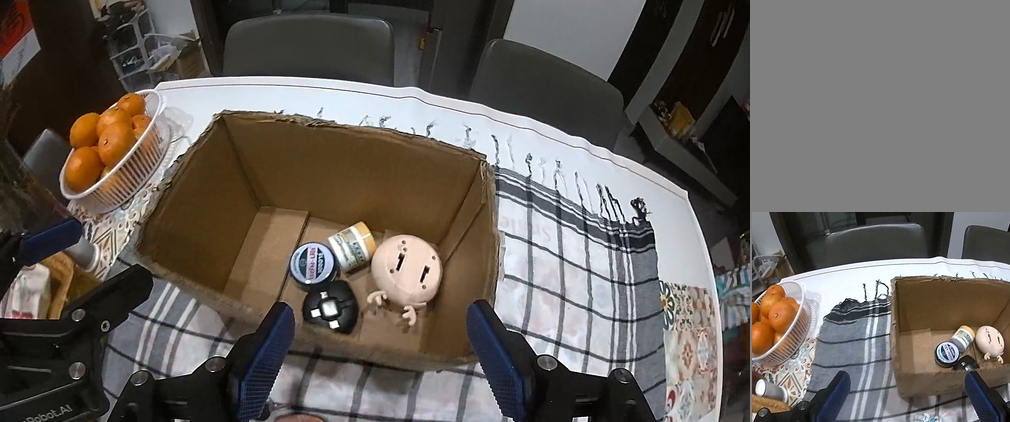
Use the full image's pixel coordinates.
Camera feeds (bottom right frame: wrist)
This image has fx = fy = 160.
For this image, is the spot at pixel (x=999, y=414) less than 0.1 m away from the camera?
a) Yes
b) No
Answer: a
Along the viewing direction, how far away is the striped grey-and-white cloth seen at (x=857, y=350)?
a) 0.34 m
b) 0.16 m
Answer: a
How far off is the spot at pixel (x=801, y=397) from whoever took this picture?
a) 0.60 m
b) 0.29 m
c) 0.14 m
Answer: b
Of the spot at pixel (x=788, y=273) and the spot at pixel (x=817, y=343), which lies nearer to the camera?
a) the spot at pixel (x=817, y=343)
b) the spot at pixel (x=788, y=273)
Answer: a
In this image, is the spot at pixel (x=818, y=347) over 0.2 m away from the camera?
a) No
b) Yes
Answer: b
